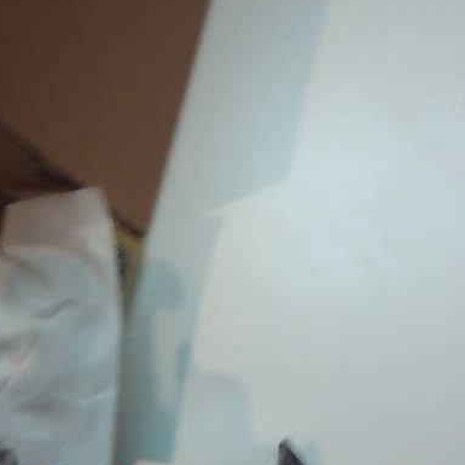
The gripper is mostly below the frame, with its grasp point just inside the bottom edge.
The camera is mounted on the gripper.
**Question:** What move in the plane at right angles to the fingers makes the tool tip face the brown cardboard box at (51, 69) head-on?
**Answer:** Left: 58 millimeters, up: 21 millimeters

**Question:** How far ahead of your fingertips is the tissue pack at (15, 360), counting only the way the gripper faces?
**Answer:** 126 millimeters

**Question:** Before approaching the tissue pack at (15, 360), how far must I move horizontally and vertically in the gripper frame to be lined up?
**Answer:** Left: 81 millimeters, down: 103 millimeters

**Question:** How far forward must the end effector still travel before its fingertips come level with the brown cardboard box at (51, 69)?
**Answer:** 170 millimeters

